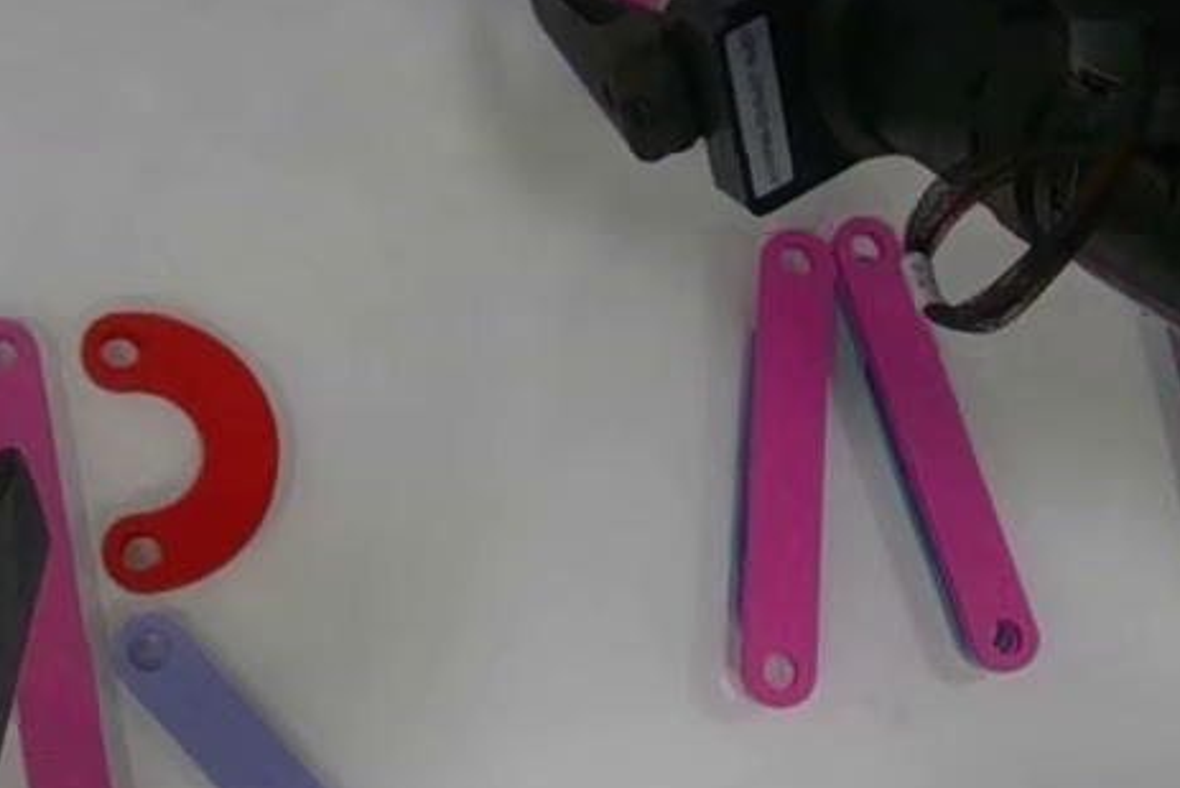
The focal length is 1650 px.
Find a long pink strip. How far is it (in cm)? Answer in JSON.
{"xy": [798, 279], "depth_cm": 44.6}
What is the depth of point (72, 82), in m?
0.416
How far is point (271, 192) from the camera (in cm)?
42.3
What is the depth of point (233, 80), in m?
0.427
